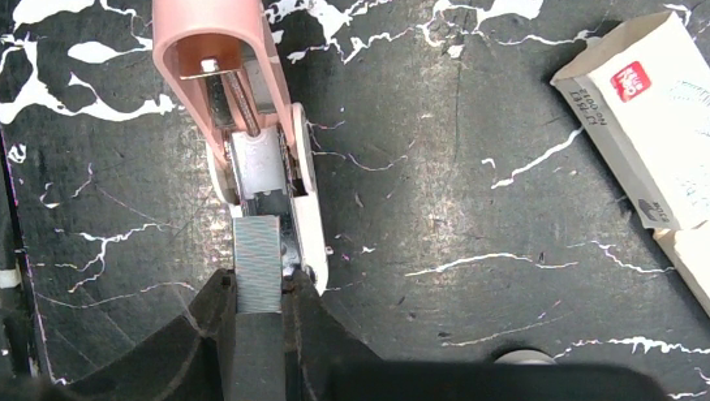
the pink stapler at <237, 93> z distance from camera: 134 mm.
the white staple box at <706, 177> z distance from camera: 163 mm.
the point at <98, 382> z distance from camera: 70 mm.
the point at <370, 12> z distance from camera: 169 mm.
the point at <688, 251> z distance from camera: 175 mm.
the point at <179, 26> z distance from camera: 102 mm.
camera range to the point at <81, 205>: 179 mm.
